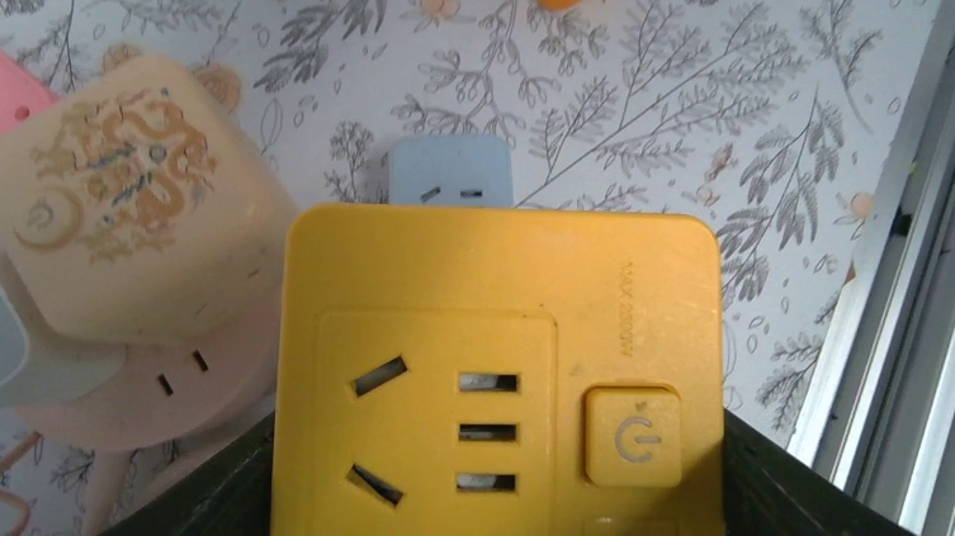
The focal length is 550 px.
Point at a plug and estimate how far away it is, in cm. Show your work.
Location: (448, 169)
Edge pixels: (389, 171), (510, 171)
Apparent size = 510 - 389 = 121 px
Real size ≈ 4.3 cm
Depth = focal length · real size / apparent size = 550 · 4.3 / 121 = 19.5 cm
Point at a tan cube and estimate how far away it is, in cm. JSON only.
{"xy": [135, 200], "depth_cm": 12.8}
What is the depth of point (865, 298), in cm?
22.7
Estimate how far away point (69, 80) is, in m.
0.229
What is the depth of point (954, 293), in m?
0.220
